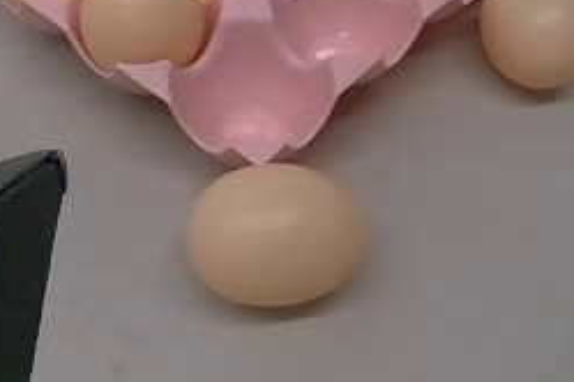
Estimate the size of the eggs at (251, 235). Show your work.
Actual size ≈ 4.9 cm
Edge pixels: (187, 235), (369, 235)
Apparent size = 369 - 187 = 182 px
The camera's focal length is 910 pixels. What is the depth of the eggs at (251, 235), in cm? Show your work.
Distance from the camera = focal length * actual size / apparent size = 910 * 4.9 / 182 = 24.5 cm
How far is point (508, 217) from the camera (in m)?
0.266
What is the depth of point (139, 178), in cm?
26.9
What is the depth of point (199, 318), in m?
0.235
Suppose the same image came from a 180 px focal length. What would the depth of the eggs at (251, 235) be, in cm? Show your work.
Distance from the camera = focal length * actual size / apparent size = 180 * 4.9 / 182 = 4.8 cm
